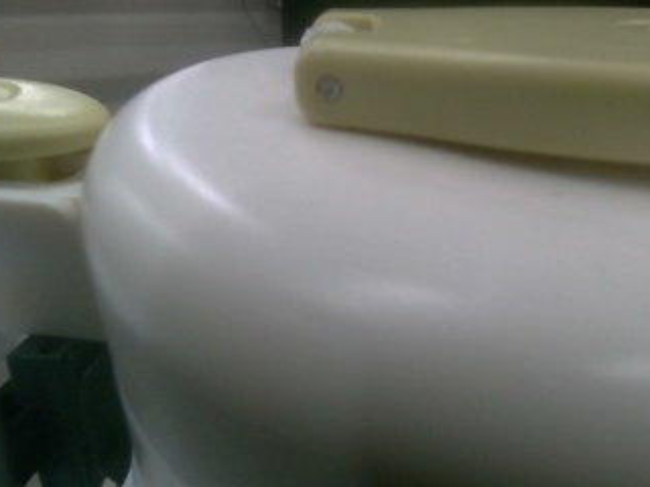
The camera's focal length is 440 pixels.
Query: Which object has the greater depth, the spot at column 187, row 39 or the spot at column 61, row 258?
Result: Ranking the spot at column 187, row 39 and the spot at column 61, row 258 by depth, the farther comes out as the spot at column 187, row 39.
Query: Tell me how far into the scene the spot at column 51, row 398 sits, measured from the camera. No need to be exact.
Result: As far as I can tell, the spot at column 51, row 398 is 6 cm from the camera.
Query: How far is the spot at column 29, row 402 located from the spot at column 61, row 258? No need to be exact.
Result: Taking depth into account, the spot at column 29, row 402 and the spot at column 61, row 258 are 2 cm apart.
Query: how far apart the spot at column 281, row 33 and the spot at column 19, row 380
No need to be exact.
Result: Measured in 3D, the distance from the spot at column 281, row 33 to the spot at column 19, row 380 is 136 cm.
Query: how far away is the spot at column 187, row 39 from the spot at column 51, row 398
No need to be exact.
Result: From the spot at column 51, row 398 to the spot at column 187, row 39 it is 142 cm.
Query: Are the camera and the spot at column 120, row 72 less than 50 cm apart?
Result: No.
